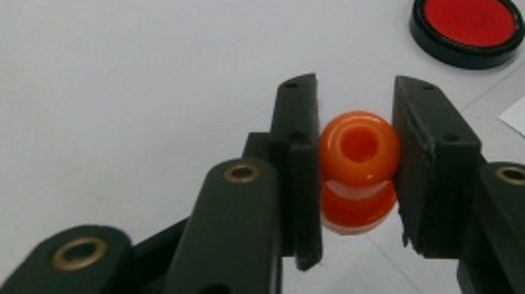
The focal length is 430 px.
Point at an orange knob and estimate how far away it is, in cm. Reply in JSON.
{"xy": [358, 139], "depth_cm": 10.5}
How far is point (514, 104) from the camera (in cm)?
23.5
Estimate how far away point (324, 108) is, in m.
0.224
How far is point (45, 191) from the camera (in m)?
0.186
